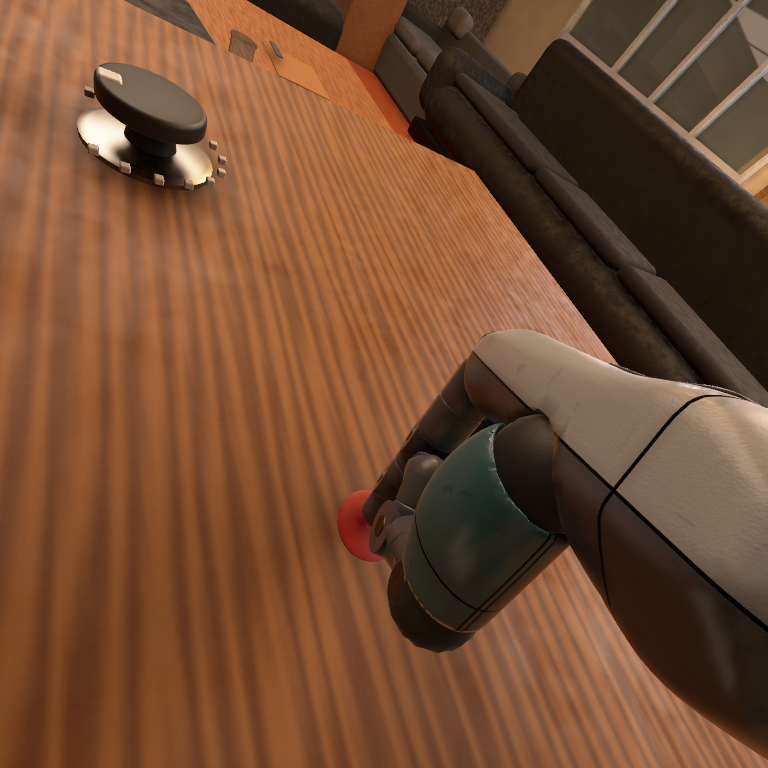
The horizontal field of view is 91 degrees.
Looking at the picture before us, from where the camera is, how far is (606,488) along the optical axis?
0.071 meters

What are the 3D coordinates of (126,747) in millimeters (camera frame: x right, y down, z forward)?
(-87, 122, 126)

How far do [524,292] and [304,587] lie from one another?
1.627 ft

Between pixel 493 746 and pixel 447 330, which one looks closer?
pixel 493 746

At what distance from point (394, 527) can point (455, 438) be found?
4.8 cm

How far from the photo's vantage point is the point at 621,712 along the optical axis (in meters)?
0.234

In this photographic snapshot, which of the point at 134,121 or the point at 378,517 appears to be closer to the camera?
the point at 378,517

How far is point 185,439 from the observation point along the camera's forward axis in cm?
19.0

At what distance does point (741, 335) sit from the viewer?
2.306 meters

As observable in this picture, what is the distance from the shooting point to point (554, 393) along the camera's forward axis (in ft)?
0.311

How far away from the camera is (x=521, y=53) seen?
15.894 ft

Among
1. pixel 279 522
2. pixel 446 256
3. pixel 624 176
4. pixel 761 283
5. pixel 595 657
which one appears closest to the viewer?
pixel 279 522

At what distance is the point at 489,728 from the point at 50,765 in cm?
18.1

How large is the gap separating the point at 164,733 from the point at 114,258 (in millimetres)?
237

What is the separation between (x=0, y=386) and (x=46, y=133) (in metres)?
0.203

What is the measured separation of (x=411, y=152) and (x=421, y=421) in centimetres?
61.5

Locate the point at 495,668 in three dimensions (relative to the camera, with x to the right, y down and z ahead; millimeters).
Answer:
(62, 158, 208)

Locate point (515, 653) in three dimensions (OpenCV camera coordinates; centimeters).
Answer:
(7.7, 15.8, 21.9)

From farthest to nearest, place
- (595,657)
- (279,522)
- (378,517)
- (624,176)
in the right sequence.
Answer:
(624,176), (595,657), (279,522), (378,517)

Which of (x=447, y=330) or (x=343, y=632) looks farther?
(x=447, y=330)

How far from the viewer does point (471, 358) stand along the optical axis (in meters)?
0.151

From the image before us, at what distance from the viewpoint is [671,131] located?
258.8 centimetres

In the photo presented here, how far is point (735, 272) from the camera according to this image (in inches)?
91.19
